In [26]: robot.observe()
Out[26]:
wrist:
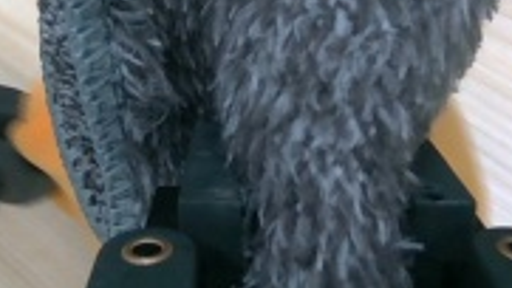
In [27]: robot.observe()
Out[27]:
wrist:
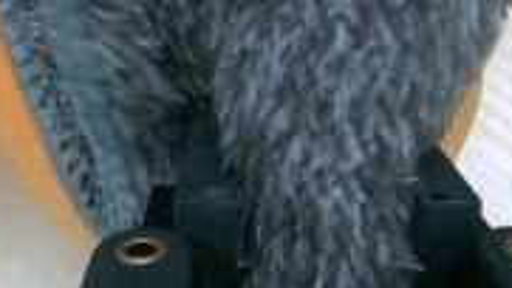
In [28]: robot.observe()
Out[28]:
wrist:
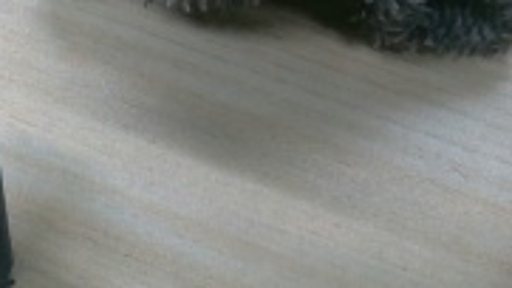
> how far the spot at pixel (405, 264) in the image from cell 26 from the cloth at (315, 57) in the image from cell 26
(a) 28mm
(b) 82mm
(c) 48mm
a
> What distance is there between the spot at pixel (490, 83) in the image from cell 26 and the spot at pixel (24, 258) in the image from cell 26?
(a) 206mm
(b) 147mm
a
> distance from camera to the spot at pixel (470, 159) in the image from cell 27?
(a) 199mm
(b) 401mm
a
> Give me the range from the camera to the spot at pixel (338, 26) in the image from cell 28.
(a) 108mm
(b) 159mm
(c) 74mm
a
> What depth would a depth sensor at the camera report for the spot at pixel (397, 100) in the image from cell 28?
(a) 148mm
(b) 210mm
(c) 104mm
c
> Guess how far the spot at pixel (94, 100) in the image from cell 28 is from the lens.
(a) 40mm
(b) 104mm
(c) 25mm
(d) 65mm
b
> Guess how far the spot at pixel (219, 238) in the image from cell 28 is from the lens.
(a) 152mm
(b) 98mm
b
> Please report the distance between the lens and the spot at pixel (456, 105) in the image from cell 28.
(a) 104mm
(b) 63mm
a
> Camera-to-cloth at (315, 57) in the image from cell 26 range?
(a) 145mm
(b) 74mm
b
